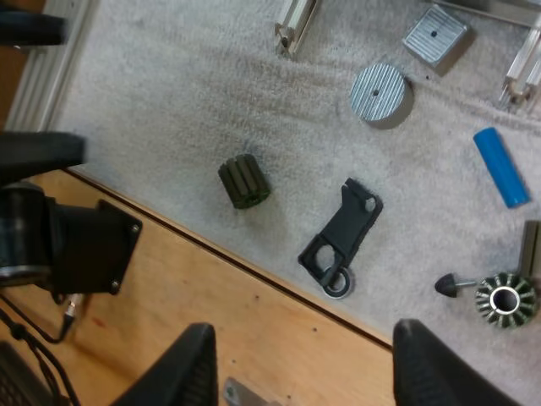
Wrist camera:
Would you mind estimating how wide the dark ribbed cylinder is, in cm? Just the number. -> 3.9
